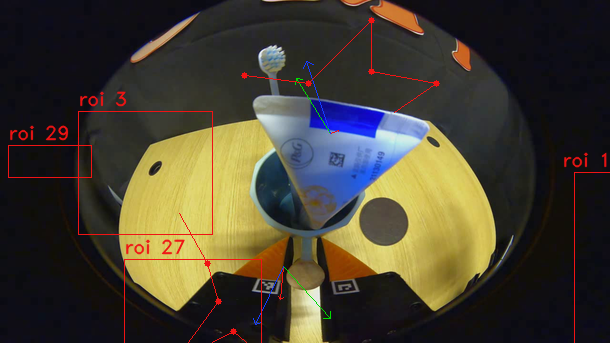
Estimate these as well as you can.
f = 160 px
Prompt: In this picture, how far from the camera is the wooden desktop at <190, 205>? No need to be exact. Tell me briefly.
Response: About 24 cm.

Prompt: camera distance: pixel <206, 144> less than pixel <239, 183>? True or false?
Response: false

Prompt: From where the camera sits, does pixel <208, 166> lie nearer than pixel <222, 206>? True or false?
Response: false

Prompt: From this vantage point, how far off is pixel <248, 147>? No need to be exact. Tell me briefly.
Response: Depth: 31 cm.

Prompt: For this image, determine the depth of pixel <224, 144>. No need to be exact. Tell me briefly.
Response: Roughly 32 cm.

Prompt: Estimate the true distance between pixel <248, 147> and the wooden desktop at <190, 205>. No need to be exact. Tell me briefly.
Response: Just about 19 cm.

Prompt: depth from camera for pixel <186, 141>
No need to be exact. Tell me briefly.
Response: Looks like 32 cm.

